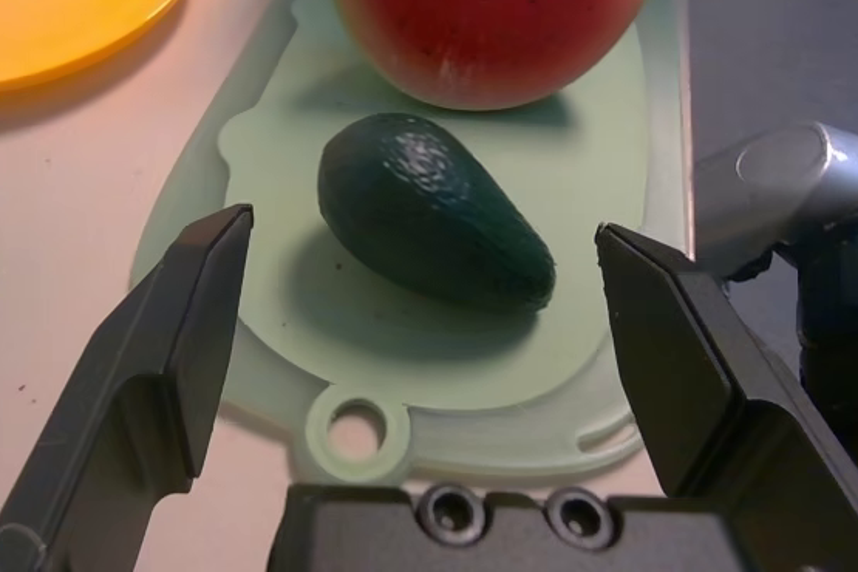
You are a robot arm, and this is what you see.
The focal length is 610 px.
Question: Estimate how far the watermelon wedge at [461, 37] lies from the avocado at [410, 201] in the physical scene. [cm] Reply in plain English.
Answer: A string stretched from the avocado at [410, 201] to the watermelon wedge at [461, 37] would measure 9.2 cm.

